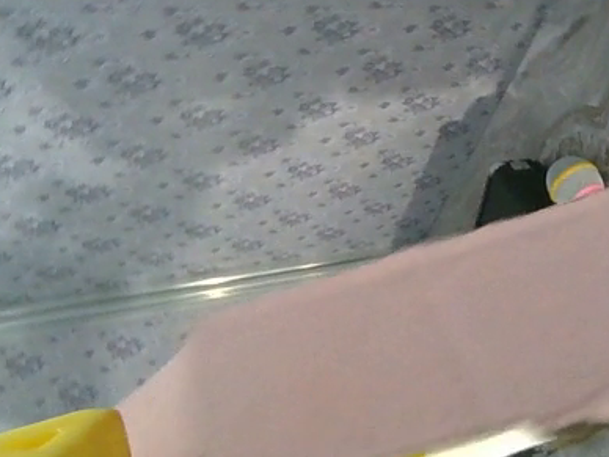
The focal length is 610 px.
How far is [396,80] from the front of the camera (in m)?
0.690

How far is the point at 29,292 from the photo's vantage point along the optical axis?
0.901 meters

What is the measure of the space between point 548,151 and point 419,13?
20.9 cm

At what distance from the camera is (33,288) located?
0.891 metres

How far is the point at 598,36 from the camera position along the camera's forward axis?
552 mm

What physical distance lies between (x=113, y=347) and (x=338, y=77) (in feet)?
1.740

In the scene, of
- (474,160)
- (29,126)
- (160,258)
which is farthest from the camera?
(160,258)

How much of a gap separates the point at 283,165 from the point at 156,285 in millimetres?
316

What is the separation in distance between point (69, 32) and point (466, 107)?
1.511ft

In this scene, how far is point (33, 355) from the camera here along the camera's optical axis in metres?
0.914

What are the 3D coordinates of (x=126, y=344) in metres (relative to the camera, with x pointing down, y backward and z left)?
(0.169, -0.937, 0.257)

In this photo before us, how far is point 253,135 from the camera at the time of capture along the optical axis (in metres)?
0.719

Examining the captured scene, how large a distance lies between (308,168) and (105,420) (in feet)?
2.352

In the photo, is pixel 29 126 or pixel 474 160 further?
pixel 474 160

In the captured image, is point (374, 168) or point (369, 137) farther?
point (374, 168)

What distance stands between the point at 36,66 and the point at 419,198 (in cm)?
55.6

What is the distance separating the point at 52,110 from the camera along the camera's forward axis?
0.623 meters

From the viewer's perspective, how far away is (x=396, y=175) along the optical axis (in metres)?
0.858

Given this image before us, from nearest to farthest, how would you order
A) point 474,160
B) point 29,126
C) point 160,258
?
point 29,126 < point 474,160 < point 160,258

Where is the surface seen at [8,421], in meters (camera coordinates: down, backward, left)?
(0.254, -0.866, 0.387)

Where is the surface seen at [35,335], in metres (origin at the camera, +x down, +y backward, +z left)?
(0.151, -0.928, 0.381)

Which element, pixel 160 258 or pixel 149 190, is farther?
pixel 160 258

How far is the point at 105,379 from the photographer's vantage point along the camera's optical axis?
908mm
